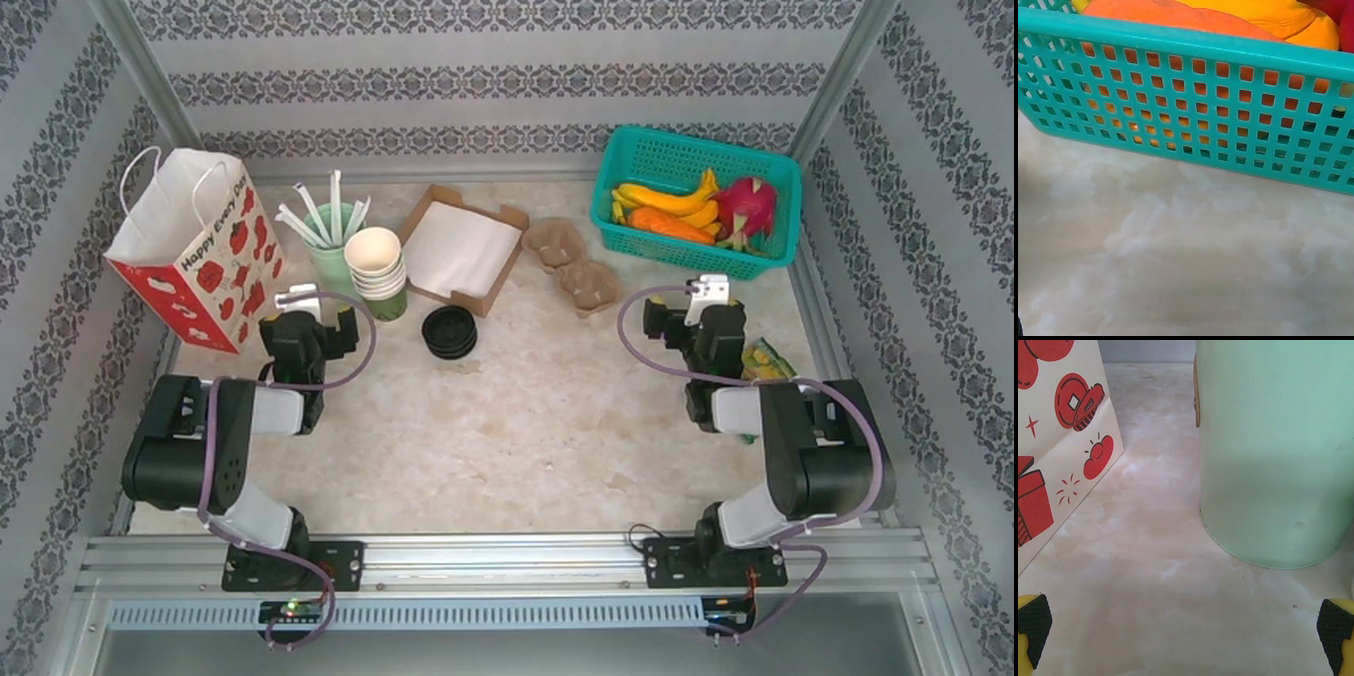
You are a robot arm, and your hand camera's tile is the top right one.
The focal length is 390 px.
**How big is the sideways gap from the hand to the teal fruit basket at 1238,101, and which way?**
0.6 inches to the right.

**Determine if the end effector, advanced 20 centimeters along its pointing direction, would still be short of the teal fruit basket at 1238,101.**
No.

